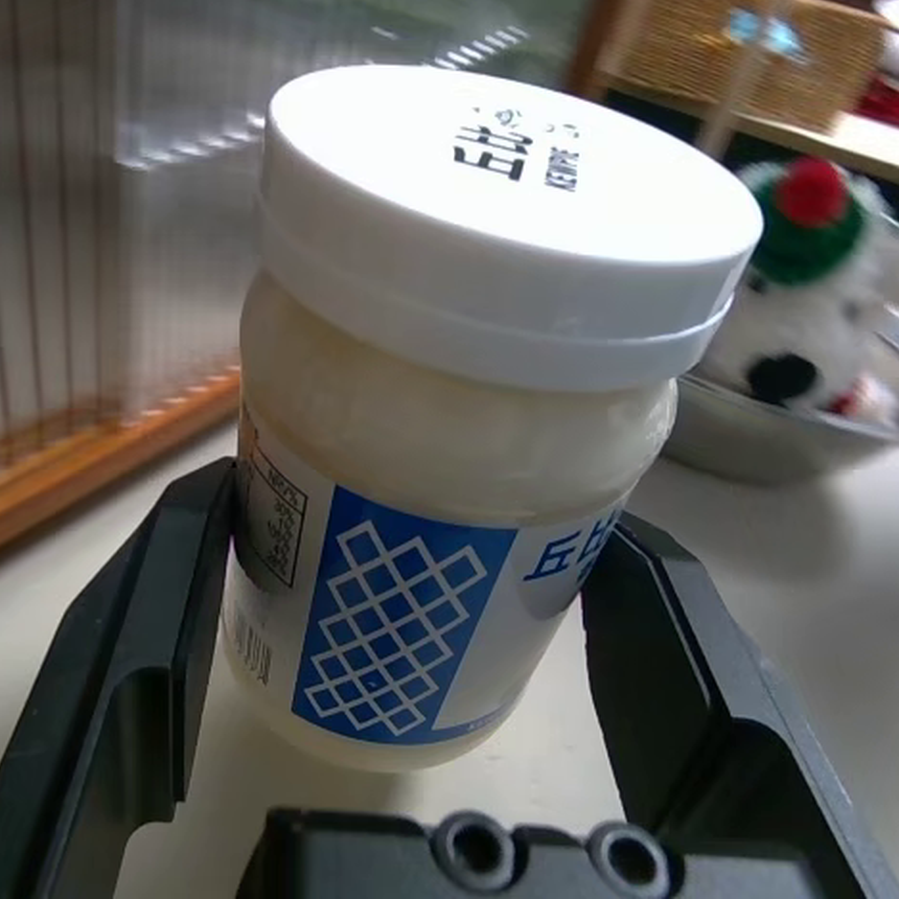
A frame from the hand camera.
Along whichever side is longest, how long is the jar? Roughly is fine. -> It's 97 mm long.
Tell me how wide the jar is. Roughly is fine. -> I'd estimate 46 mm.
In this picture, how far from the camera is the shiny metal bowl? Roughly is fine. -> Close to 228 mm.
